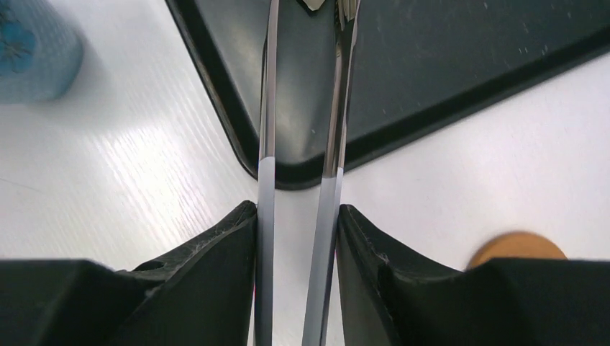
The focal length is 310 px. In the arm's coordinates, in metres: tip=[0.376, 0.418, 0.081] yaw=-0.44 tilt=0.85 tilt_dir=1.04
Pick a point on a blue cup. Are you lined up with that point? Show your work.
Blue cup: at (41, 46)
Spot straight below the gripper: (288, 195)
Offset right in the image ≈ -0.121 m
Offset up in the image ≈ 0.077 m
Image right, in the arm's axes = (cos(yaw), sin(yaw)) = (cos(-0.44), sin(-0.44)) = (0.905, -0.426)
Image up, in the arm's axes = (-sin(yaw), cos(yaw)) = (0.426, 0.905)
Move = offset right × image right + offset up × image up = -0.121 × (0.905, -0.426) + 0.077 × (0.426, 0.905) = (-0.077, 0.121) m
New position = tip + move = (0.376, 0.418) + (-0.077, 0.121) = (0.299, 0.539) m
Length of the move = √((-0.077)² + 0.121²) = 0.143 m
Lined up (within 0.02 m)? 0.143 ≥ 0.02, so no
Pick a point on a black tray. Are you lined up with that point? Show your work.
Black tray: at (452, 54)
Spot straight below the gripper: (288, 195)
Offset right in the image ≈ 0.116 m
Offset up in the image ≈ 0.101 m
Image right, in the arm's axes = (cos(yaw), sin(yaw)) = (cos(-0.44), sin(-0.44)) = (0.905, -0.426)
Image up, in the arm's axes = (-sin(yaw), cos(yaw)) = (0.426, 0.905)
Move = offset right × image right + offset up × image up = 0.116 × (0.905, -0.426) + 0.101 × (0.426, 0.905) = (0.148, 0.042) m
New position = tip + move = (0.376, 0.418) + (0.148, 0.042) = (0.524, 0.460) m
Length of the move = √(0.148² + 0.042²) = 0.154 m
Lined up (within 0.02 m)? 0.154 ≥ 0.02, so no
